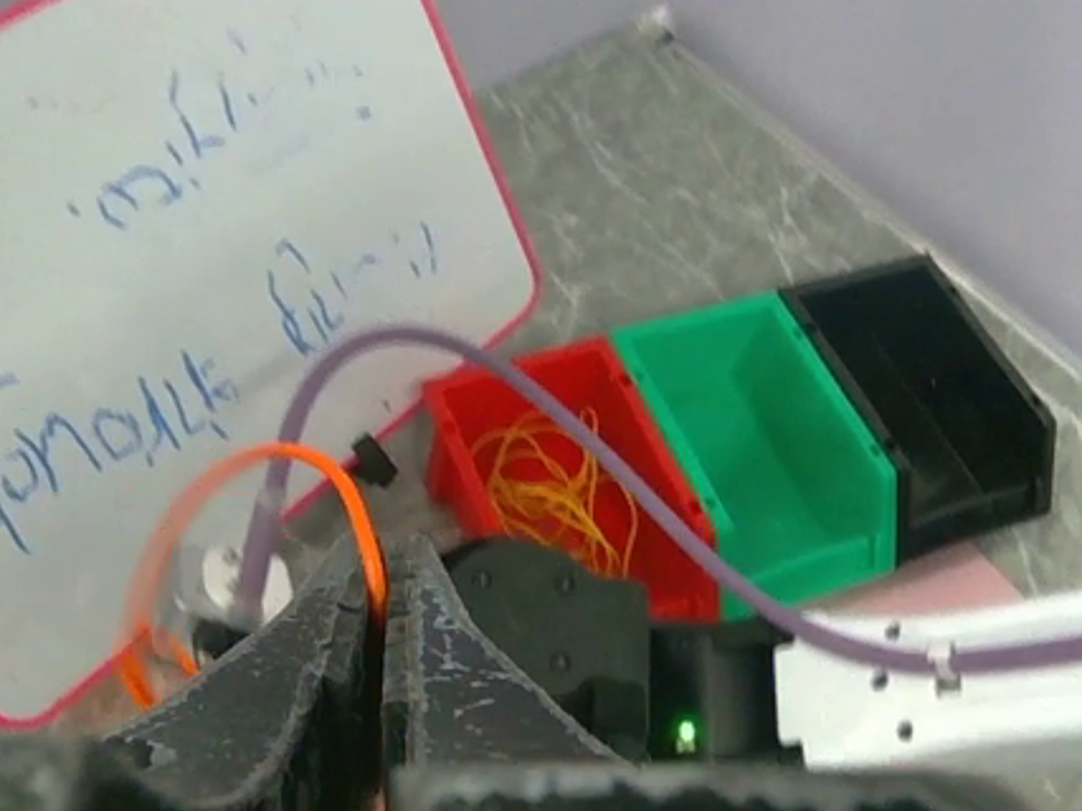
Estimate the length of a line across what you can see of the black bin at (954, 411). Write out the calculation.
Physical size ~ 18.0 cm
Opposite edges: (877, 267), (993, 529)
Size in pixels = sqrt((993 - 877)**2 + (529 - 267)**2) = 287 px
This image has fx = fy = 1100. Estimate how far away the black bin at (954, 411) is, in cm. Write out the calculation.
Distance from the camera = focal length * physical size / size in pixels = 1100 * 18.0 / 287 = 69.0 cm
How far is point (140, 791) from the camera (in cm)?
4.0
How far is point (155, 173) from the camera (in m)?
0.548
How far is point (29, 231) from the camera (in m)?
0.514
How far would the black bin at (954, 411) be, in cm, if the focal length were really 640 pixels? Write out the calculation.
Distance from the camera = focal length * physical size / size in pixels = 640 * 18.0 / 287 = 40.1 cm
